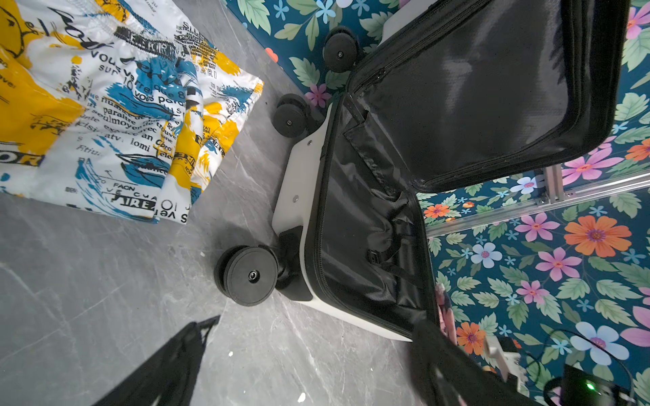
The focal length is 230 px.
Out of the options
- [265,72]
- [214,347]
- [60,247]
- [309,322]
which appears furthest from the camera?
[265,72]

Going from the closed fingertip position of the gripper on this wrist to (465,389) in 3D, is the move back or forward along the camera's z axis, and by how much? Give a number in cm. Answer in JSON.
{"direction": "back", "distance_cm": 3.0}

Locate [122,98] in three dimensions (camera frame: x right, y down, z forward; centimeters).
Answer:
(-18.5, -9.7, 22.0)

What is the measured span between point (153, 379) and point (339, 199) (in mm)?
389

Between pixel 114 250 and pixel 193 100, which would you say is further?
pixel 193 100

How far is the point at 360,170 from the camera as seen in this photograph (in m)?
0.512

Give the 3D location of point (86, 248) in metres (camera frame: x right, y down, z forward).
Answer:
(-0.185, 0.033, 0.186)

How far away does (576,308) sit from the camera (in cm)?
61.3

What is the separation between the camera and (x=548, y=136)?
415mm

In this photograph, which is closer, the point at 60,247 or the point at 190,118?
the point at 60,247

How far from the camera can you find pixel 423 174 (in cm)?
55.3

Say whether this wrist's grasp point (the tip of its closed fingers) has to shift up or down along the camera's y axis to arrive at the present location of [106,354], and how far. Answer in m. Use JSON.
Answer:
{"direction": "down", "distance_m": 0.058}

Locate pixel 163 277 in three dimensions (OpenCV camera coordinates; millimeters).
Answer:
(-143, 65, 219)

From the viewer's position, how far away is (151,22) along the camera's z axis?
0.291m

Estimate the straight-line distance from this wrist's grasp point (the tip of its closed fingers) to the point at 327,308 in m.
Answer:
0.205

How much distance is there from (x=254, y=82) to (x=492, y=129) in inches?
17.38

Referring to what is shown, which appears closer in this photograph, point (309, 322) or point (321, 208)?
point (321, 208)

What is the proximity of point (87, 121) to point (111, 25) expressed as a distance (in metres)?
0.108

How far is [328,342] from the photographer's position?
0.351 m

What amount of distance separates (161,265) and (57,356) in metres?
0.083

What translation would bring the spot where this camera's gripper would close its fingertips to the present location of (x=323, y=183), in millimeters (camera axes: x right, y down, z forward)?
(14, -75, 172)

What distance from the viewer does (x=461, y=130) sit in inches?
17.36

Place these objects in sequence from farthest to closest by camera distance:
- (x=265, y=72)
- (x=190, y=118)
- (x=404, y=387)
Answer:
(x=404, y=387), (x=265, y=72), (x=190, y=118)

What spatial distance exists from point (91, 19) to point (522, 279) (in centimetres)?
107.7

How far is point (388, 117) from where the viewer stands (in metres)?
0.451

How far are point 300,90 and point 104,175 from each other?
0.448 meters

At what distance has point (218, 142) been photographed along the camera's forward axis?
297 millimetres
